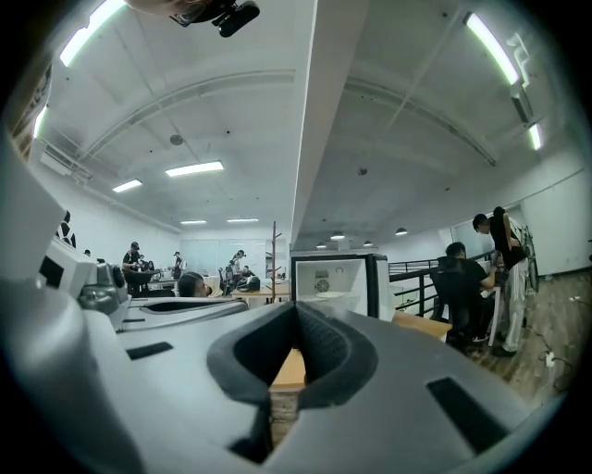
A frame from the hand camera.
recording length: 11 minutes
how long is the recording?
11 minutes

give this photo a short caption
fisheye view of a busy workspace

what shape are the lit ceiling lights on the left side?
they're long, thin rectangles.

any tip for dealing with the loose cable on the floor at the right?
tidy it away so nobody trips

What's the range from the camera to the point @ (333, 279) (meters)? Number only.
0.86

